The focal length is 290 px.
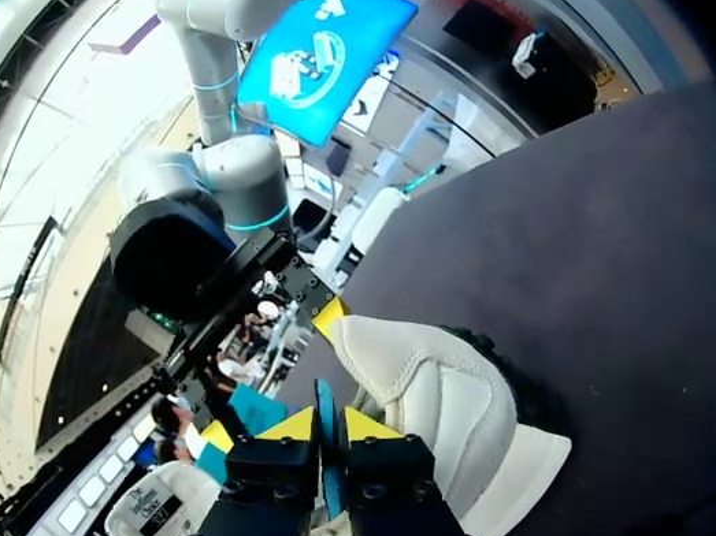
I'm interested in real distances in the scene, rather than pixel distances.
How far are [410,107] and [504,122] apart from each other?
84.75 inches

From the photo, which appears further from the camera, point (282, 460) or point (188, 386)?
point (188, 386)

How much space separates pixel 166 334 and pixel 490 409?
303.03 inches

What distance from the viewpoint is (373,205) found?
1.67 metres

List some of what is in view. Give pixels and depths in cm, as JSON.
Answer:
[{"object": "shoe", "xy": [442, 387], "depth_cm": 9.7}]

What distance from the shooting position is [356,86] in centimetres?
131.9

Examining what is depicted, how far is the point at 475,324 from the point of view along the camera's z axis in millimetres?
233

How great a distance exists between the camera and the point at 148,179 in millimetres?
224

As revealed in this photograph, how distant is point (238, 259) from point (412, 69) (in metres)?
3.28

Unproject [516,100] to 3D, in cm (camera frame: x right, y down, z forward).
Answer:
(98.0, -103.6, 135.1)

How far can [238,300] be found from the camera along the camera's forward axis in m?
0.19

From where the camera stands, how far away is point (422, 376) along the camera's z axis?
9.7 centimetres

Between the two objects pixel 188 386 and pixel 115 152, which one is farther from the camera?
pixel 115 152

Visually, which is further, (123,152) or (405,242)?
(123,152)

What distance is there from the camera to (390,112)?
3.50 meters

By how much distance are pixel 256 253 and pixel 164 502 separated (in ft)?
0.56

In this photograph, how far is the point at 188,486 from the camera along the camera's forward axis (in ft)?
0.35

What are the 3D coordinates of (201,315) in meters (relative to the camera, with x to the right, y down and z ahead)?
(-0.113, 0.033, 0.187)
